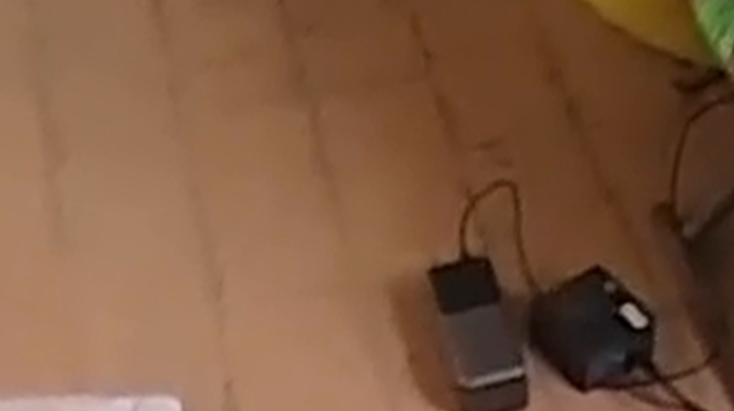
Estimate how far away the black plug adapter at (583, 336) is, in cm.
143.9
